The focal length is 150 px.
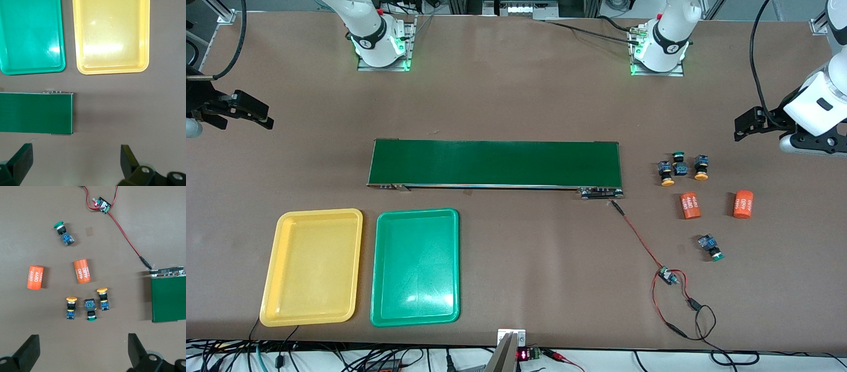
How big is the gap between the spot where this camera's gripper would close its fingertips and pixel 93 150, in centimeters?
51.0

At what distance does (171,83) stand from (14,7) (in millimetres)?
657

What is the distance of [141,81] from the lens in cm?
58.7

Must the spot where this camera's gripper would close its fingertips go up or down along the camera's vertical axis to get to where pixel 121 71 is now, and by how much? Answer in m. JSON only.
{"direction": "up", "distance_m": 0.142}

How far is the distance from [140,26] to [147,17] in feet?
0.104

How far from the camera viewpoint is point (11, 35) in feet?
1.827

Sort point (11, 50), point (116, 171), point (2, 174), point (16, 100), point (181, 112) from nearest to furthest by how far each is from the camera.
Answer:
point (2, 174), point (16, 100), point (11, 50), point (181, 112), point (116, 171)

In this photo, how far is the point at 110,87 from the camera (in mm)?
590

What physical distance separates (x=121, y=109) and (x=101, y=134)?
0.133 metres

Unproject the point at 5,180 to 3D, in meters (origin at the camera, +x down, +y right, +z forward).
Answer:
(0.055, -0.056, 0.092)

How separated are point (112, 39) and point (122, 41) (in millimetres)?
39

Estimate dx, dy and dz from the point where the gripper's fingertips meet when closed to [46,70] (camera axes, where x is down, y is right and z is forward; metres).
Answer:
(-0.146, -0.161, 0.400)

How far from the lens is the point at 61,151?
638mm

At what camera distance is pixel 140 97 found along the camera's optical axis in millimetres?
597

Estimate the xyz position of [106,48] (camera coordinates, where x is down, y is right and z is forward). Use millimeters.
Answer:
(-168, 51, 567)

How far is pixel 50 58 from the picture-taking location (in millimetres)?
571

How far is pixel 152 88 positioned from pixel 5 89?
1.921 feet

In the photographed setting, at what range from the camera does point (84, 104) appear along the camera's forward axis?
1.975 ft

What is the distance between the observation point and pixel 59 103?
0.533 metres

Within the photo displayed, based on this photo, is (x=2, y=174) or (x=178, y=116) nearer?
(x=2, y=174)

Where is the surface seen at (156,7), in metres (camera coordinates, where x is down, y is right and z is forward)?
(-0.306, 0.227, 0.542)

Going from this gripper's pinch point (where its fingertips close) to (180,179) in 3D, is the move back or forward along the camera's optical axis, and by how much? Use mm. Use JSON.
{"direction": "back", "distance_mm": 69}

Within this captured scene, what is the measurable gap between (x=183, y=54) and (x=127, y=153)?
1.884 ft

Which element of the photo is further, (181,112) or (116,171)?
(116,171)

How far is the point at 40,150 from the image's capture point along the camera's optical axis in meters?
0.638

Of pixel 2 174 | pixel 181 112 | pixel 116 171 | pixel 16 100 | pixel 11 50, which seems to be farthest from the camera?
pixel 116 171
